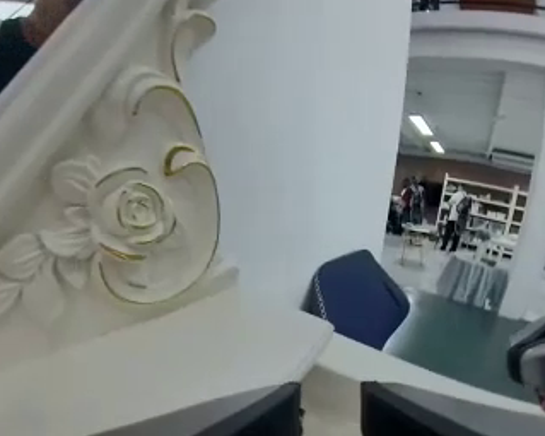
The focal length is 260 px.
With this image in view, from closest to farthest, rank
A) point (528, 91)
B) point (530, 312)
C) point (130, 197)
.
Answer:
1. point (130, 197)
2. point (530, 312)
3. point (528, 91)

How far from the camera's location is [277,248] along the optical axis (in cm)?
40.2

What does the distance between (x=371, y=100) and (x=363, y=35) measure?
0.150 m

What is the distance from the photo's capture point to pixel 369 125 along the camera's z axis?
1.931 feet

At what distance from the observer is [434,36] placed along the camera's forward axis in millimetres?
2062

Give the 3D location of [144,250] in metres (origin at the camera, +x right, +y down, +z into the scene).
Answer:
(-0.101, 0.023, 0.198)

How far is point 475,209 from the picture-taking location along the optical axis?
3.624 m

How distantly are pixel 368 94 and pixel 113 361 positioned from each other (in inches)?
25.50

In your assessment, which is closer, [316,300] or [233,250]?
[233,250]

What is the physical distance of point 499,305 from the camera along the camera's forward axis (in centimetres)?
181.1

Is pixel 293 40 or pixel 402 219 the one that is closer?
pixel 293 40

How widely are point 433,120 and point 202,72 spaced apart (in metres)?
4.393

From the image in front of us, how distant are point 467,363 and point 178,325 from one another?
187.0cm

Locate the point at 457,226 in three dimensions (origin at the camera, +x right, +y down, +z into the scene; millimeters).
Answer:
(3074, 60, 3664)

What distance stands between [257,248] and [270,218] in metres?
0.049

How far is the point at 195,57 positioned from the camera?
249mm

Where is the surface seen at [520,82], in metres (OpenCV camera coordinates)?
(2.553, -1.621, 1.912)

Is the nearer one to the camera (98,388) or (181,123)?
(98,388)

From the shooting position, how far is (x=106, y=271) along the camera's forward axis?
18.5 cm

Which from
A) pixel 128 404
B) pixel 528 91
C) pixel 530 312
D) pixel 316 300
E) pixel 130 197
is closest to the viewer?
pixel 128 404

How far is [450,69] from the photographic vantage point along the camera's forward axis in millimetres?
2277

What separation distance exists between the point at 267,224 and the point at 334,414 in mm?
258

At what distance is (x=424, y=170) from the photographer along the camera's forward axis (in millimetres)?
4250
